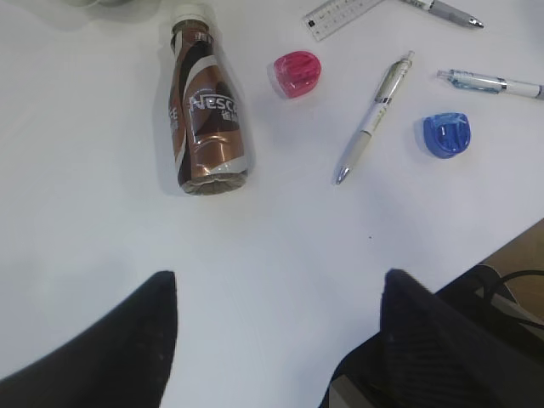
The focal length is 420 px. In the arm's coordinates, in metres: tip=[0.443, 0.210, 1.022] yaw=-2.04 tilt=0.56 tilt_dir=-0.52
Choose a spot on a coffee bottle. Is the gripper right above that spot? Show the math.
Coffee bottle: at (206, 136)
Spot straight below the gripper: (266, 280)
Offset right in the image ≈ -0.049 m
Offset up in the image ≈ 0.112 m
Image right, in the arm's axes = (cos(yaw), sin(yaw)) = (cos(-2.04), sin(-2.04)) = (-0.452, -0.892)
Image up, in the arm's axes = (-sin(yaw), cos(yaw)) = (0.892, -0.452)
Move = offset right · image right + offset up · image up = -0.049 · (-0.452, -0.892) + 0.112 · (0.892, -0.452) = (0.122, -0.007) m
Goal = tip + move = (0.443, 0.210) + (0.122, -0.007) = (0.565, 0.203) m
Distance to move = √(0.122² + (-0.007)²) = 0.122 m
Lined up (within 0.02 m)? 0.122 ≥ 0.02, so no
